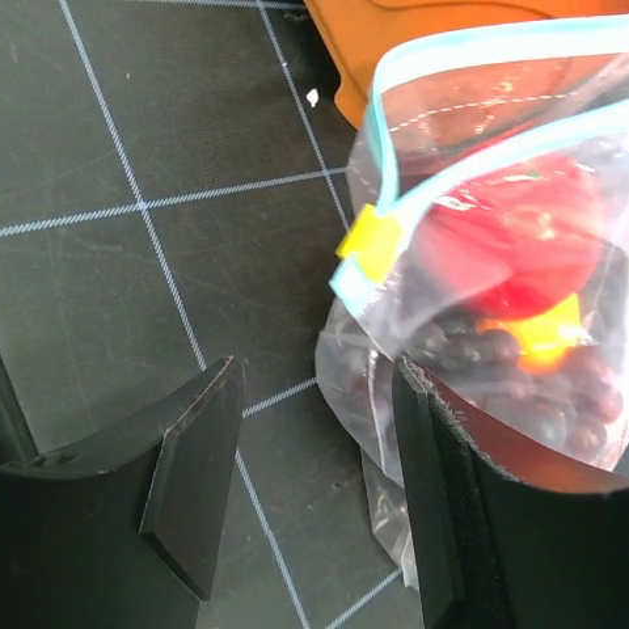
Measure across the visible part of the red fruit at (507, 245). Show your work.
Real size ≈ 8.3 cm
Edge pixels: (431, 272), (602, 213)
Size in pixels = √((602 − 431)² + (272 − 213)²) = 181 px
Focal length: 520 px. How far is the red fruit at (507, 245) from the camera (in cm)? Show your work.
Distance = focal length × real size ÷ size in pixels = 520 × 8.3 ÷ 181 = 23.8 cm
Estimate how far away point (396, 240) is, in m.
0.118
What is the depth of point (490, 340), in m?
0.227
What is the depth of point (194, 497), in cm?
9.6
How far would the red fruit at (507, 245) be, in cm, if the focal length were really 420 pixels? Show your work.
Distance = focal length × real size ÷ size in pixels = 420 × 8.3 ÷ 181 = 19.3 cm
